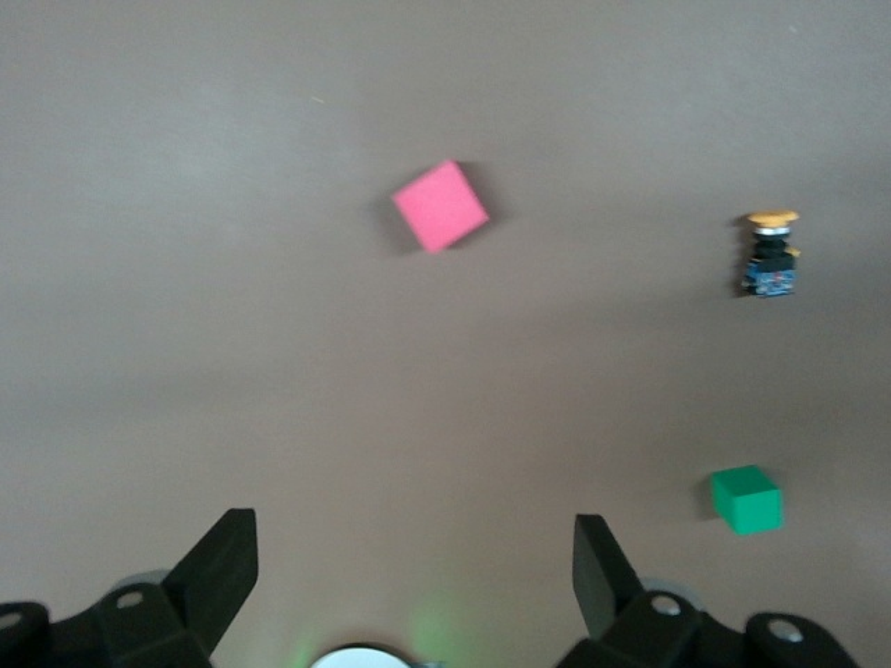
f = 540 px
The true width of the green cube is 6.9 centimeters.
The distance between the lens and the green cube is 56.7 centimeters.
